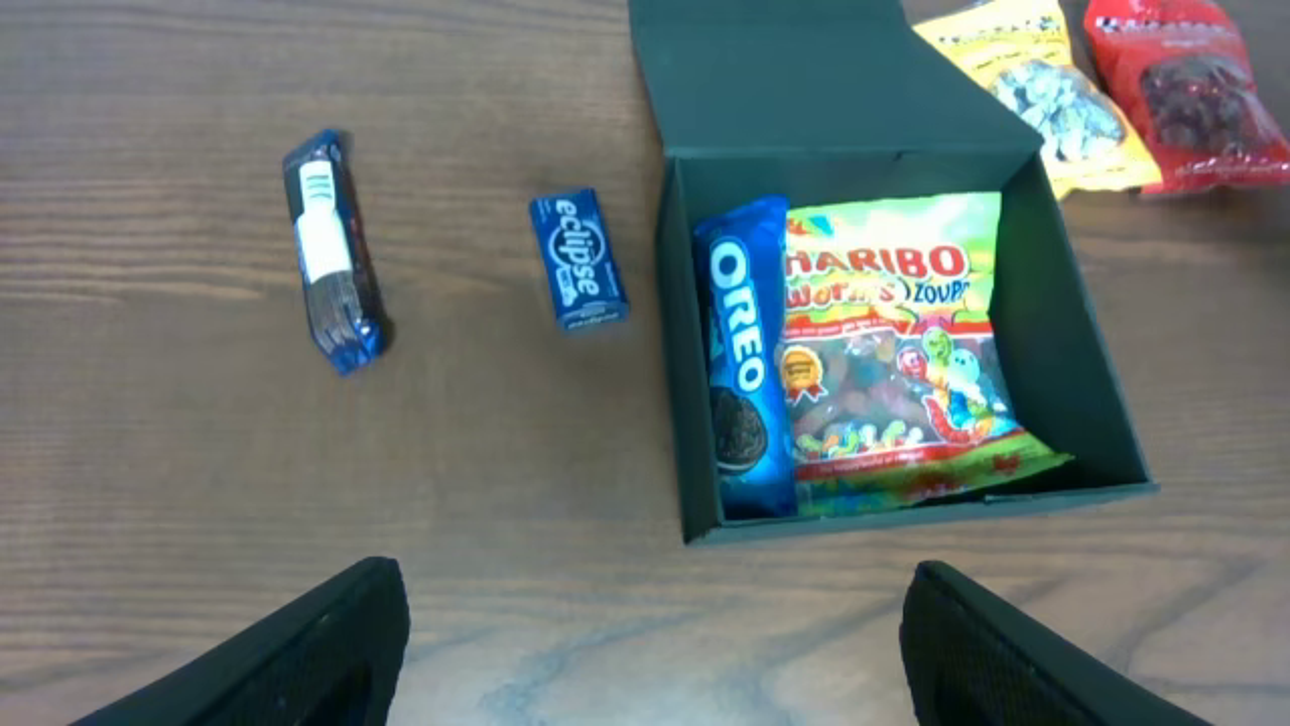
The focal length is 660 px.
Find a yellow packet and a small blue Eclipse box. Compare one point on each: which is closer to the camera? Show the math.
Yellow packet: at (1000, 39), depth ≈ 43.9 cm
Small blue Eclipse box: at (589, 295), depth ≈ 35.4 cm
Comparison: 35.4 < 43.9
Closer to the camera: small blue Eclipse box
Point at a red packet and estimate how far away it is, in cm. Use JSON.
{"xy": [1172, 57], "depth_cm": 43.9}
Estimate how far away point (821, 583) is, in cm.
33.6
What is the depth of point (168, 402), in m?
0.34
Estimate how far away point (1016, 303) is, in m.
0.36
